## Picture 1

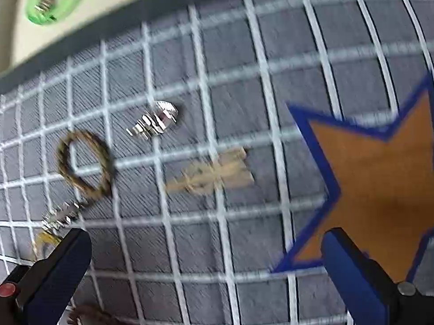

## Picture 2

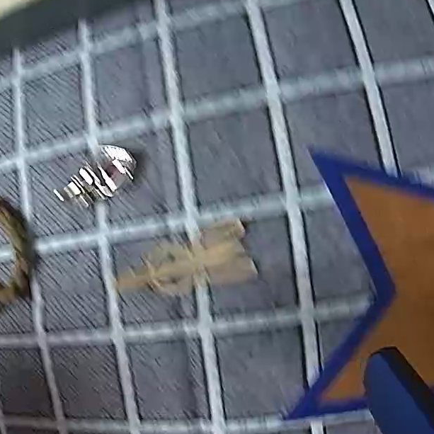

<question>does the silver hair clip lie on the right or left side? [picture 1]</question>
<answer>left</answer>
